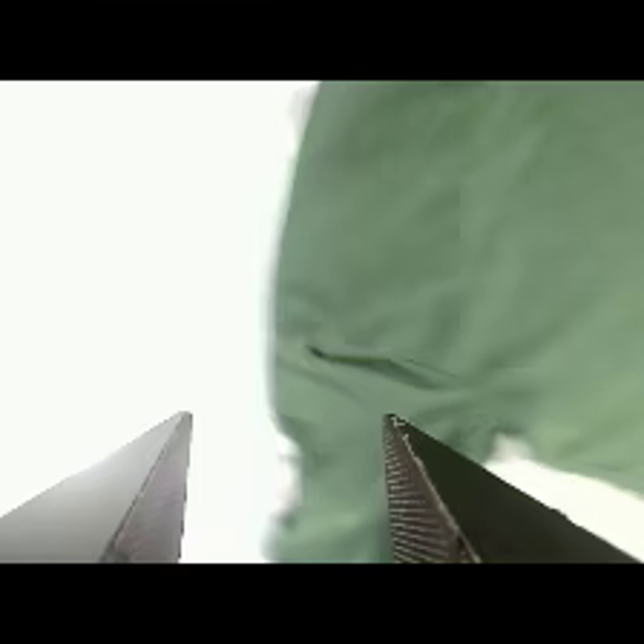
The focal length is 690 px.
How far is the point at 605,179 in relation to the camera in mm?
372

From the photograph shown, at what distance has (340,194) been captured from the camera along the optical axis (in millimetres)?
290

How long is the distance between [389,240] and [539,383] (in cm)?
19.0

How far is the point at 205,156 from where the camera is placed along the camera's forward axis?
0.257 m

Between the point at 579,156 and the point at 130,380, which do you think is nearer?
the point at 130,380

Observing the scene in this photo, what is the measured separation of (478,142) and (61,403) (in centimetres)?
21.4

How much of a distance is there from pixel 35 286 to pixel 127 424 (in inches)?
3.01

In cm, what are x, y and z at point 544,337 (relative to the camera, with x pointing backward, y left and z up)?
(-42.3, -15.0, -0.3)

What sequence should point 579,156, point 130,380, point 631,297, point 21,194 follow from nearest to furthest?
point 21,194, point 130,380, point 579,156, point 631,297

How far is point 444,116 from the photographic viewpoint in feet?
0.974

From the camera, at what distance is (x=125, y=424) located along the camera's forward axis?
29.5 centimetres

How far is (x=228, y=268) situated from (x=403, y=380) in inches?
5.16

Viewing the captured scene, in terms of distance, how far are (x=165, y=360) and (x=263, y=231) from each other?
6.8 centimetres

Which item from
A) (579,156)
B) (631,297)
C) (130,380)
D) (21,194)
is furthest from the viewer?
(631,297)

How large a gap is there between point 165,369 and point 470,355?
0.598ft

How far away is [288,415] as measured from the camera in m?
0.340

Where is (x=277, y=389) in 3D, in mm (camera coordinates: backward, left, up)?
(-329, 11, -27)

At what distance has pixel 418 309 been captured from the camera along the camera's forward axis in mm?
349

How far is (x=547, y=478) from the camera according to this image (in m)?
0.517

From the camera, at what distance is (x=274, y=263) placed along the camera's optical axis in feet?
0.961

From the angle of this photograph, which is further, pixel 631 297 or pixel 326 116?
pixel 631 297

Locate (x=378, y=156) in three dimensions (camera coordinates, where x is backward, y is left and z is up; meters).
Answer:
(-0.290, -0.033, 0.074)
